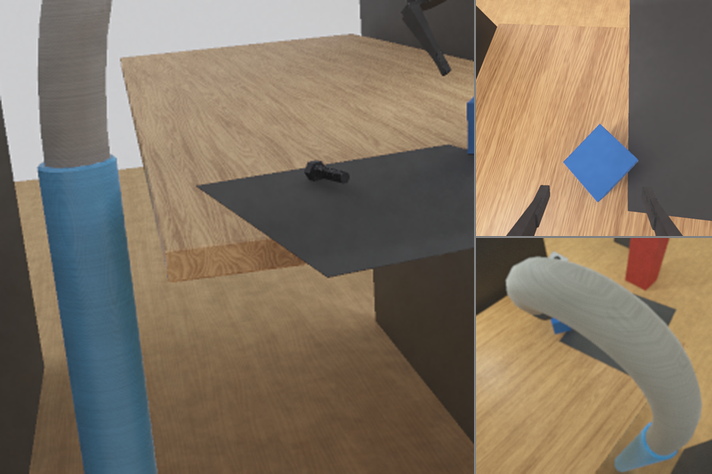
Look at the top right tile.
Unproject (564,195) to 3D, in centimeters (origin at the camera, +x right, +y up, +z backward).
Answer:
(-4.1, -10.6, -24.9)

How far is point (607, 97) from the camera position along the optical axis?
0.891 ft

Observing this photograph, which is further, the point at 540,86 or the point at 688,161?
the point at 540,86

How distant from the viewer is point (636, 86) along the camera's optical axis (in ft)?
0.868

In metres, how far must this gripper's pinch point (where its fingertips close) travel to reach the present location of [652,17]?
0.274

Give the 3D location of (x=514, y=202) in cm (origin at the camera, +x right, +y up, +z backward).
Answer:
(-11.5, -12.3, -26.3)

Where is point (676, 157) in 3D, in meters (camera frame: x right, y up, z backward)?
(0.103, -0.050, -0.229)

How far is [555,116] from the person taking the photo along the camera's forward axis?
28.4 cm

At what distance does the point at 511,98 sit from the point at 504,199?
160 millimetres

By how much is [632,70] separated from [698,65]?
3.44 inches

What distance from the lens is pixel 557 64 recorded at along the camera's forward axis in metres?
0.308

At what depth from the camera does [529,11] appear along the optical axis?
160.0 centimetres

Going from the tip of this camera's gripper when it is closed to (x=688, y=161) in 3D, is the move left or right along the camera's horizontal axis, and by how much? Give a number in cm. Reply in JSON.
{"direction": "right", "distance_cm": 11.5}

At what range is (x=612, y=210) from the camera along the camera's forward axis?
0.231m

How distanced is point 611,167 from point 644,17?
0.800ft

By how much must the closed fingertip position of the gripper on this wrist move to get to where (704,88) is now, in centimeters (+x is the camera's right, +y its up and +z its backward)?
(14.5, 10.0, -9.2)

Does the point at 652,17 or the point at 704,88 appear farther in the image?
the point at 652,17

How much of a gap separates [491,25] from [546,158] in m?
0.319

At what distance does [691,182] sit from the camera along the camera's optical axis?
218 mm

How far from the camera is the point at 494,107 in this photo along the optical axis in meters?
0.315

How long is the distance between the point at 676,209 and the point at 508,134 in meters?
0.262

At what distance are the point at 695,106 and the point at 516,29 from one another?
1.119 ft

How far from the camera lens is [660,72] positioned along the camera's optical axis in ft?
0.859
